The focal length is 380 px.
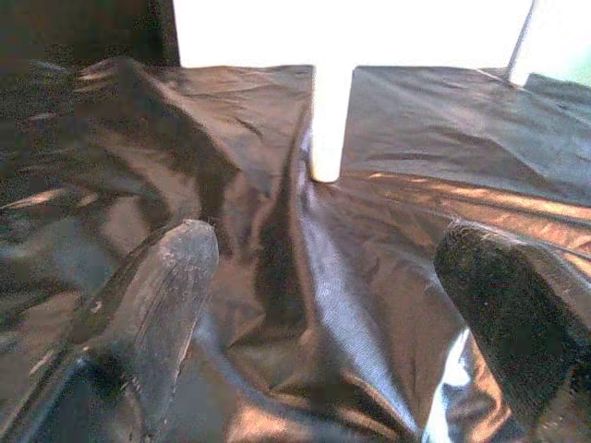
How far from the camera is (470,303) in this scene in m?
0.087

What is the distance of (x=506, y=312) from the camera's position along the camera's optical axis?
7.4 cm

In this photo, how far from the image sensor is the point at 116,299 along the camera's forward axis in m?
0.063

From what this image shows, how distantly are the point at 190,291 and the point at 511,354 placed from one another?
68mm

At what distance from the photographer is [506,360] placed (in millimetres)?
74

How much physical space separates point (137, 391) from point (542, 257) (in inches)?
3.04

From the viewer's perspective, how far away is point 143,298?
2.52 inches

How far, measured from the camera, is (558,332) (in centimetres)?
6.2

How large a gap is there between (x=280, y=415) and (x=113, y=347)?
0.325 ft

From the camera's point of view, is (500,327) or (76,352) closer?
(76,352)

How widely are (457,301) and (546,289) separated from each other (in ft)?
0.096

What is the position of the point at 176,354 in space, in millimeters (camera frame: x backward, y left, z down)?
(-78, 26, 28)

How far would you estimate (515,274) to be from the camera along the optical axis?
0.237 ft

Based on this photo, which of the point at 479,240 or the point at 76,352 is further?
the point at 479,240

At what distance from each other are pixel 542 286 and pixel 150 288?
7.0 cm

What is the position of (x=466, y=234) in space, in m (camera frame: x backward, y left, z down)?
(-0.093, -0.042, 0.004)

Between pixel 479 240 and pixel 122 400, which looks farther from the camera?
pixel 479 240

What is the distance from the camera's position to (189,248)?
83mm

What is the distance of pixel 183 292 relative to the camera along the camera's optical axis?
79 mm

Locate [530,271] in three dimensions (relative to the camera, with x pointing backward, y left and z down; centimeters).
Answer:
(-6.9, -4.3, 1.0)
